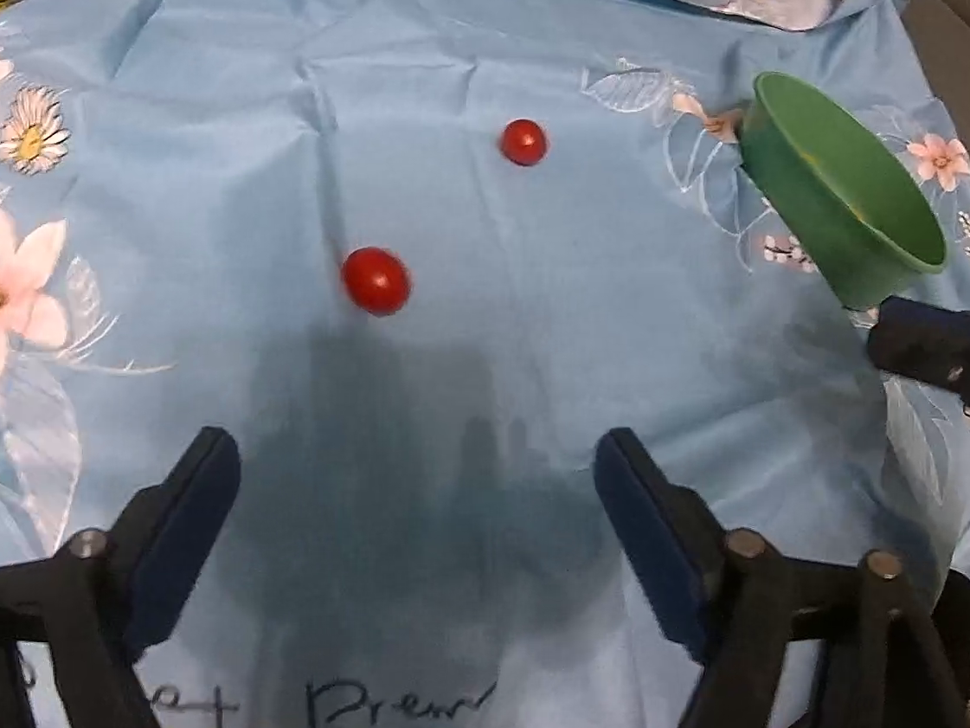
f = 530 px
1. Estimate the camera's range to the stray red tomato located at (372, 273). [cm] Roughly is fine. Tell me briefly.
The z-distance from the camera to the stray red tomato located at (372, 273) is 21 centimetres.
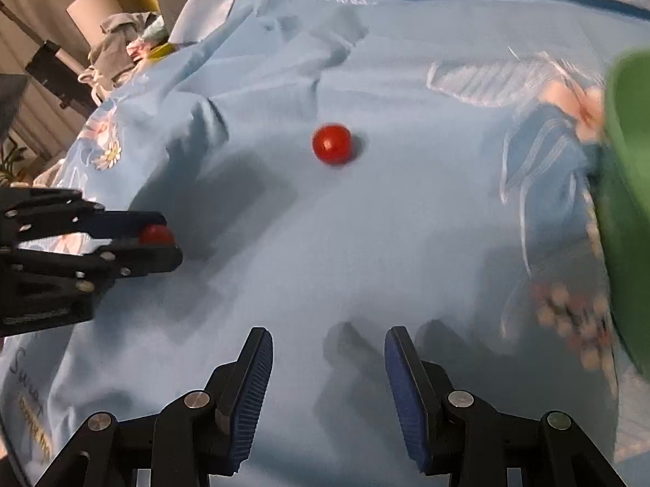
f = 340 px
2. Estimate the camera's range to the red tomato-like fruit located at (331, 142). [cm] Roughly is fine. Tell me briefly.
The z-distance from the camera to the red tomato-like fruit located at (331, 142) is 21 centimetres.
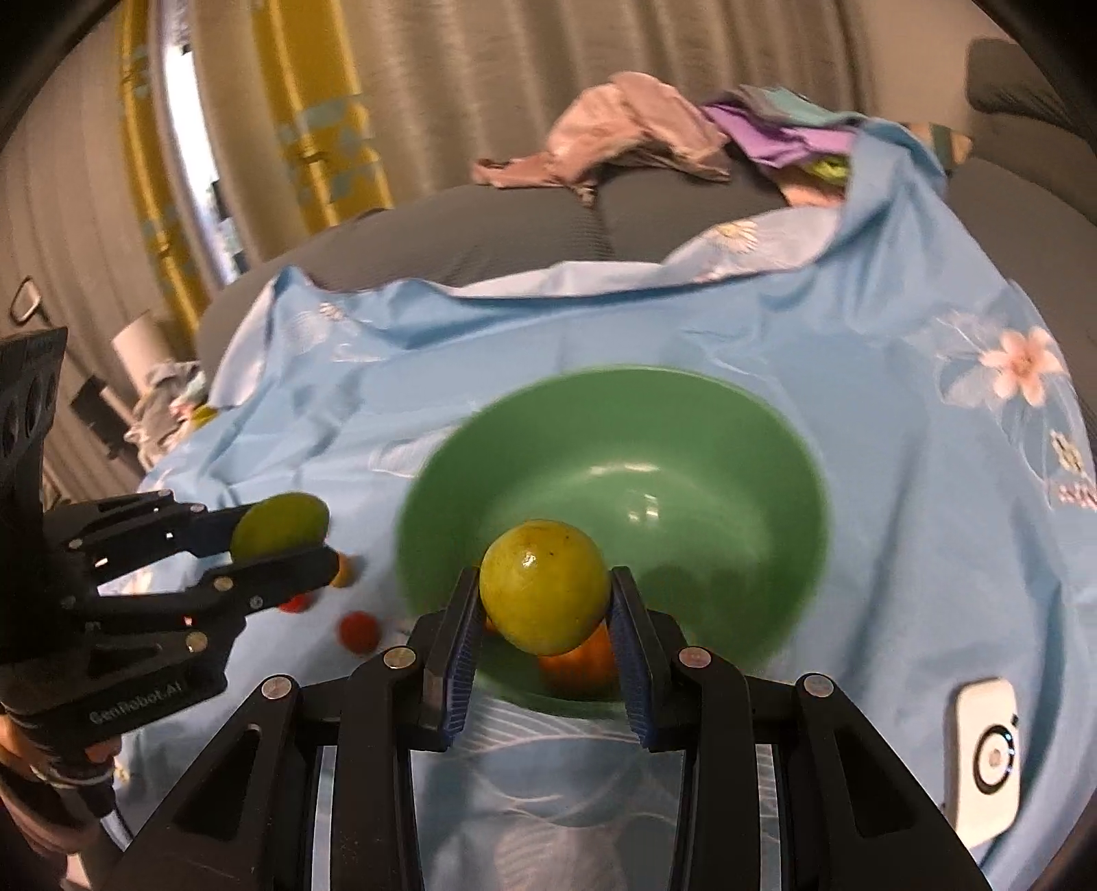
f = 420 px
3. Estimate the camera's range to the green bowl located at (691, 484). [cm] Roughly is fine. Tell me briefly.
The z-distance from the camera to the green bowl located at (691, 484) is 26 centimetres.
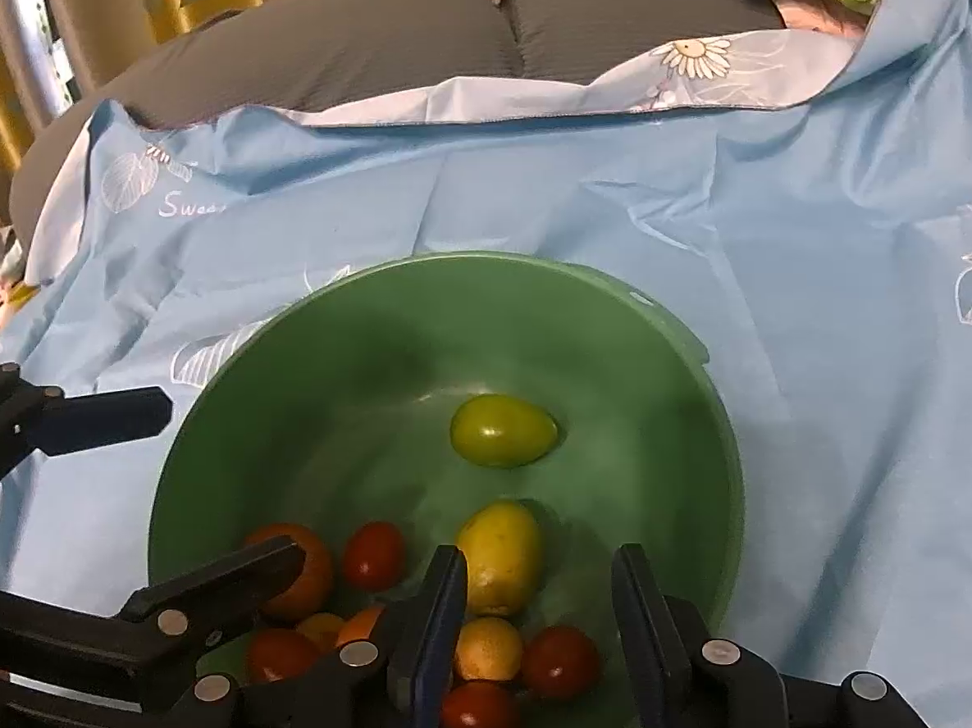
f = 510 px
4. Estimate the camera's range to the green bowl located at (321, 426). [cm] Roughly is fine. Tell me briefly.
The z-distance from the camera to the green bowl located at (321, 426) is 23 centimetres.
